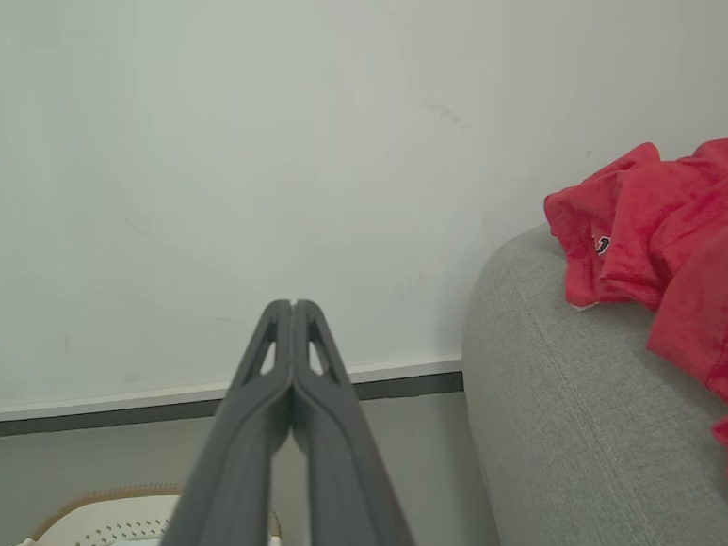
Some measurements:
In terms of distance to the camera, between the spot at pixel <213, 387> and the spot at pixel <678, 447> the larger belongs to the spot at pixel <213, 387>.
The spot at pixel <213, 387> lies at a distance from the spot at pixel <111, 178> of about 371 millimeters.
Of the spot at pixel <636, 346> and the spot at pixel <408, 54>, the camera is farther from the spot at pixel <408, 54>.
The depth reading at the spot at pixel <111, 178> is 560 millimeters.
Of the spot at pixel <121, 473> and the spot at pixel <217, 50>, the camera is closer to the spot at pixel <217, 50>.
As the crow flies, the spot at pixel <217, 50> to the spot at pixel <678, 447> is 527 millimeters.
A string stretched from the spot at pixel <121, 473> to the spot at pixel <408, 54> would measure 745 millimeters.
